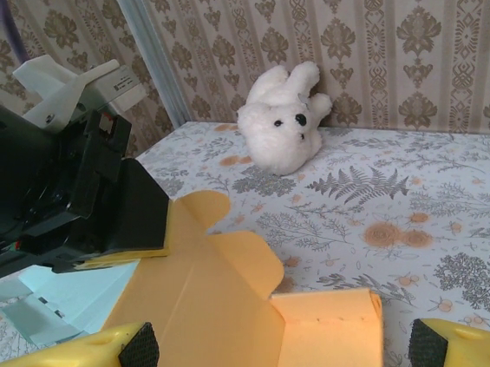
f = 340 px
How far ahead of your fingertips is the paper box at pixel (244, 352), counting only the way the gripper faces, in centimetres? Still 13.1 centimeters.
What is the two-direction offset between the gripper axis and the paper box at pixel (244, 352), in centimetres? Translate 3.0 centimeters to the left and 15.3 centimeters down.
